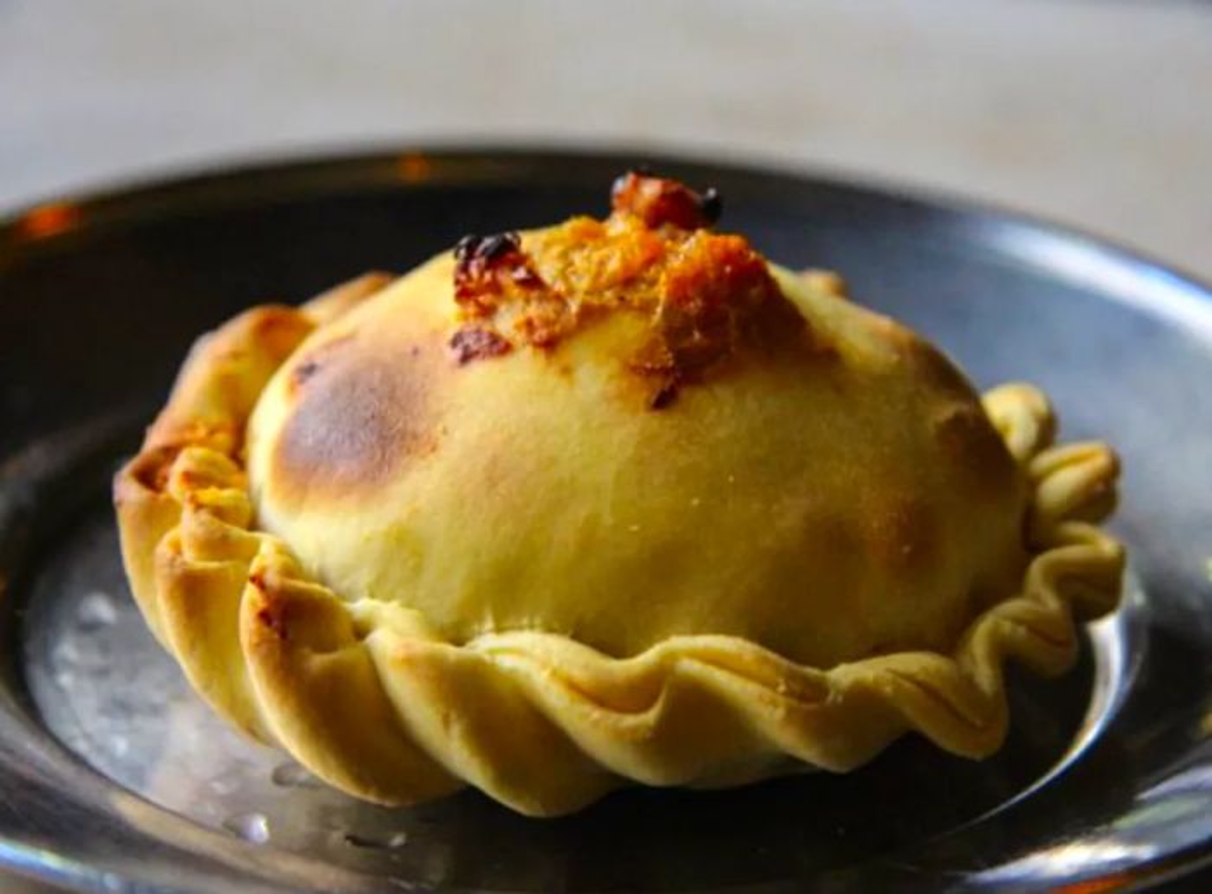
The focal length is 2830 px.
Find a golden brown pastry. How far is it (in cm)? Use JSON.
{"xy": [606, 520], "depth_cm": 31.9}
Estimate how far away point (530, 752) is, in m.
0.309
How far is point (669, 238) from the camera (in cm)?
34.6
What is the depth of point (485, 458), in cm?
32.4
